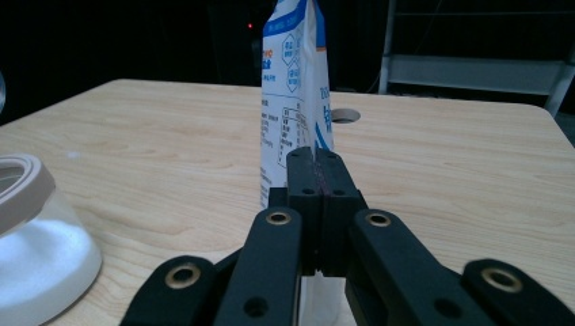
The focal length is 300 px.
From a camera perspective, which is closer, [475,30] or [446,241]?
[446,241]

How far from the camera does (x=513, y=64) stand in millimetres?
1242

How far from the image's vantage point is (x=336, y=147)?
0.34m

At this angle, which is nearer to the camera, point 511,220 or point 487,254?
point 487,254

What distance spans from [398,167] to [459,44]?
1.35 meters

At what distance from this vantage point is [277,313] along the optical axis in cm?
4.7

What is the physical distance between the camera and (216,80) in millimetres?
1587

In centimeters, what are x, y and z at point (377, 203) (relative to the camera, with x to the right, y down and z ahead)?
(8.1, 3.6, 26.2)

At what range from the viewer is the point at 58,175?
35.0cm

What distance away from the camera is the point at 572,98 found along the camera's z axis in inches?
54.57

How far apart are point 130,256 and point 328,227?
217mm

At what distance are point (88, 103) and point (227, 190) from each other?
0.43 metres

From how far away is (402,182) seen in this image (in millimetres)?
281

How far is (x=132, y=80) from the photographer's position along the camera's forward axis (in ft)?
2.12

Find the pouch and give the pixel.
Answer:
(292,87)

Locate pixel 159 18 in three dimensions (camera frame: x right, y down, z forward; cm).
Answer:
(-57.9, -65.5, 132.9)

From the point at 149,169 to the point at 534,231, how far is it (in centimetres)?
37.0

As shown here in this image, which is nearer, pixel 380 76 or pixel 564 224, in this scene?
pixel 564 224

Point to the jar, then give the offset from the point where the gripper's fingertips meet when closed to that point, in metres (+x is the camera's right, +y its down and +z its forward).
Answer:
(26, 245), offset (-0.163, 0.042, 0.061)
